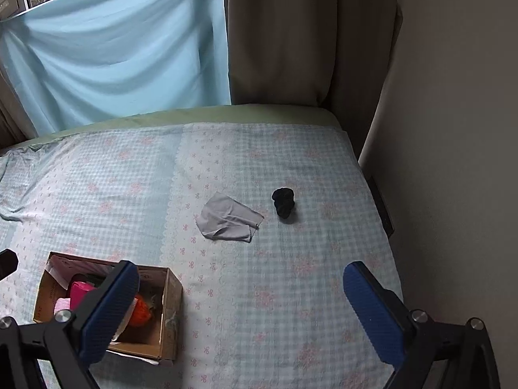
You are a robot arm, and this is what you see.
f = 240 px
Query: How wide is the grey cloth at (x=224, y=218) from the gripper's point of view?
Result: 142 millimeters
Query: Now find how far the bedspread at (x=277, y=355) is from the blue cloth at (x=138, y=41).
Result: 1170 millimeters
